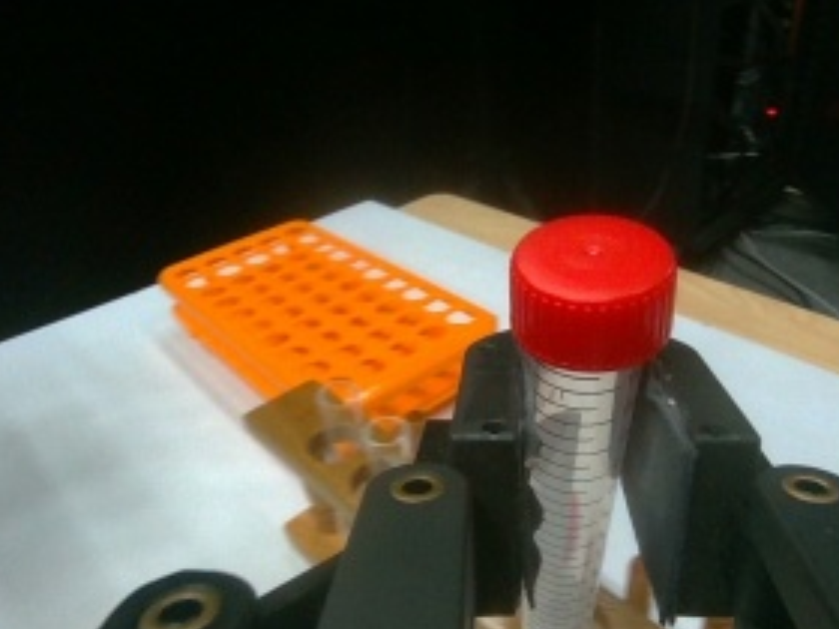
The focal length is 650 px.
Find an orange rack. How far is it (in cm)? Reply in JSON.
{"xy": [307, 313], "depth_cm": 41.4}
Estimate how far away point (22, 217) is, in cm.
84.8
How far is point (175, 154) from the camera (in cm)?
102.2
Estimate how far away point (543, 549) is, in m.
0.105
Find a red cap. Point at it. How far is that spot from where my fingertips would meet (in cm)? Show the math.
Where the fingertips would meet: at (562, 402), depth ≈ 11.2 cm
Red cap: at (594, 262), depth ≈ 7.3 cm
Ahead = object depth − fingertip depth = 7.3 − 11.2 = -3.9 cm
Right of the fingertips ≈ 0.0 cm
Down from the fingertips ≈ -1.9 cm
Total distance = √(ahead² + right² + down²) = √((-3.9)² + 0.0² + (-1.9)²) = 4.3 cm
